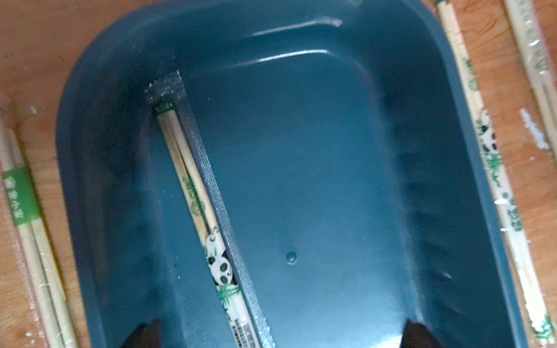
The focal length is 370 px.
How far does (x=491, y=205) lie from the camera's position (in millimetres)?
159

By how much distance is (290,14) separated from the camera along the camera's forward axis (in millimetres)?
170

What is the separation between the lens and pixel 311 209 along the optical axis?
21.1cm

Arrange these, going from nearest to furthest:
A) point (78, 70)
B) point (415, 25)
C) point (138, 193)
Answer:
point (78, 70), point (415, 25), point (138, 193)

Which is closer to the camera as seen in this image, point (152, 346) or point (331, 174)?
point (152, 346)

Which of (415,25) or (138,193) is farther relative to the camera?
(138,193)

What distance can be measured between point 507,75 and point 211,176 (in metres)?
0.183

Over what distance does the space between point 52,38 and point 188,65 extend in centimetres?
7.7

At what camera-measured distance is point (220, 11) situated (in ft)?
0.496

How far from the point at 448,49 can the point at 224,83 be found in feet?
0.369

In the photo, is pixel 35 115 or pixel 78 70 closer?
pixel 78 70

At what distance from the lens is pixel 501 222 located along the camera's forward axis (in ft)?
0.735

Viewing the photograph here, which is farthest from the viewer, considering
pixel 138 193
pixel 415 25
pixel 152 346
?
pixel 138 193

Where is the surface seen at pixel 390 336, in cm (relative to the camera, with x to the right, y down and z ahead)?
(6.2, 8.3, 22.0)

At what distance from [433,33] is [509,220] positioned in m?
0.129

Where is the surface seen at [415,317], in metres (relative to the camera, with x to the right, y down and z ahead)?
(0.077, 0.074, 0.221)

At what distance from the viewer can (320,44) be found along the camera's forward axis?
0.203 metres

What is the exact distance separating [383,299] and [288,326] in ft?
0.180

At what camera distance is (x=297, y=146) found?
0.208m

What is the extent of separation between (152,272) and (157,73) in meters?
0.094

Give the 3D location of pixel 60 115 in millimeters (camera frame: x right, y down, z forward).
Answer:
(-81, -21, 136)

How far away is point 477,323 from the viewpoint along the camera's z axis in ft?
0.609

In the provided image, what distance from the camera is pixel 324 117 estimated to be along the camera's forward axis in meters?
0.208
